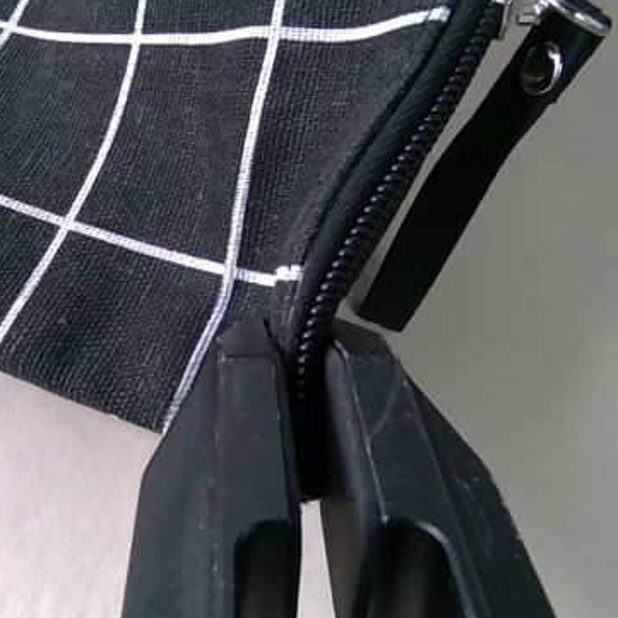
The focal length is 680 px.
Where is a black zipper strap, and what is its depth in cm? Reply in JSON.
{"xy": [557, 45], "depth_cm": 9.2}
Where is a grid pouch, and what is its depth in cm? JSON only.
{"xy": [139, 139], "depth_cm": 14.0}
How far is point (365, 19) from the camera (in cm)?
11.3
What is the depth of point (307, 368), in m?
0.083
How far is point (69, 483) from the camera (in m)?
0.136
